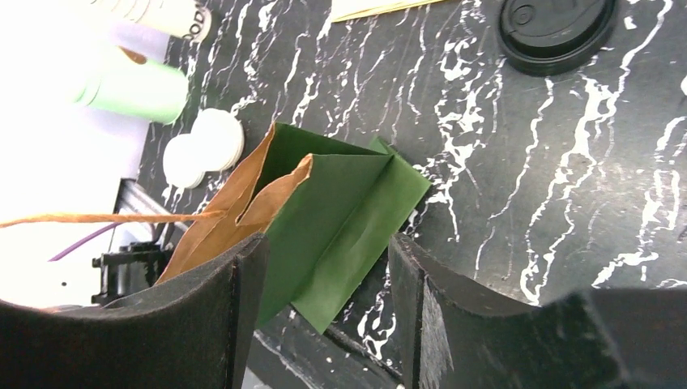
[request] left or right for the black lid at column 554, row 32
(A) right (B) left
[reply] A
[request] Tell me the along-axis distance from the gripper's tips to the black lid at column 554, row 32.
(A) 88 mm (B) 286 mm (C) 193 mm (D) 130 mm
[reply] C
